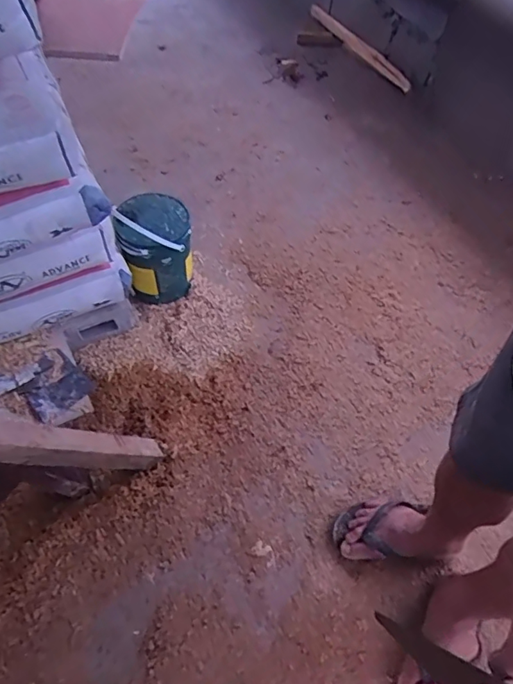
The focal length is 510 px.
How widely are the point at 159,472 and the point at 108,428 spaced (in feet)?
0.513

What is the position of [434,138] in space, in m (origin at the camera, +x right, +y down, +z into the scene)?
(0.623, -0.711, 1.781)

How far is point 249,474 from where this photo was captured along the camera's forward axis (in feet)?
3.437

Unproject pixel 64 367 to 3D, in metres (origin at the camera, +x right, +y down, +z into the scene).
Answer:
(-0.390, 0.053, 1.034)

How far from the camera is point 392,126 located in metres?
1.796

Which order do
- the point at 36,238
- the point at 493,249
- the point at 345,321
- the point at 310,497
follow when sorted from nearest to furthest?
1. the point at 36,238
2. the point at 310,497
3. the point at 345,321
4. the point at 493,249

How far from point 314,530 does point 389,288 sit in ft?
2.223

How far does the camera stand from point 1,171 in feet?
2.287

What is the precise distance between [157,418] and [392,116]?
1.405 metres

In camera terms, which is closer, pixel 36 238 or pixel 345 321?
pixel 36 238

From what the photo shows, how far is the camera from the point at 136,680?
2.731 feet

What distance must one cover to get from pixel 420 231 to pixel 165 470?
1.016 metres

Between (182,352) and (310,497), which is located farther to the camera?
(182,352)

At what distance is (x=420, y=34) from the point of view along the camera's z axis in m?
1.787

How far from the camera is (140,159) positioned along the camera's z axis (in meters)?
1.568

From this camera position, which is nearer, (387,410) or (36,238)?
(36,238)

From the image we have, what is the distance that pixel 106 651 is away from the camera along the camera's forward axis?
2.796 ft

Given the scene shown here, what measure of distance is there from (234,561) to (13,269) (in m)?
0.660

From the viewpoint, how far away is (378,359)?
1234mm

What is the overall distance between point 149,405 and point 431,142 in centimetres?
136.4

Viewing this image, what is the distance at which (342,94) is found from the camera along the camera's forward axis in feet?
6.202

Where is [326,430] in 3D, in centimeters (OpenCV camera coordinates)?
(15.5, 19.4, 112.0)

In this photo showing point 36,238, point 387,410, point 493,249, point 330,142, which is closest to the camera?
point 36,238
